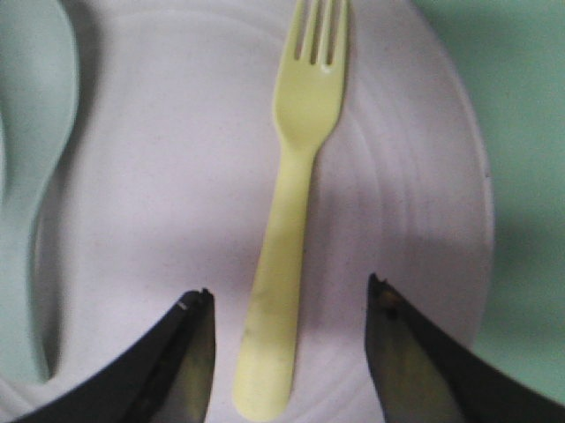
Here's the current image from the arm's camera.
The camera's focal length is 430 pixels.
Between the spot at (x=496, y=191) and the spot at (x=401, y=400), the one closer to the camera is the spot at (x=401, y=400).
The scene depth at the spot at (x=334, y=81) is 6 inches.
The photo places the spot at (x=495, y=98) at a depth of 7 inches.
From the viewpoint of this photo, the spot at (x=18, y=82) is 7 inches away.
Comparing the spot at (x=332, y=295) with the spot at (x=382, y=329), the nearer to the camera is the spot at (x=382, y=329).
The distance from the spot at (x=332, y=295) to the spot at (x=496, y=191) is 3 inches.
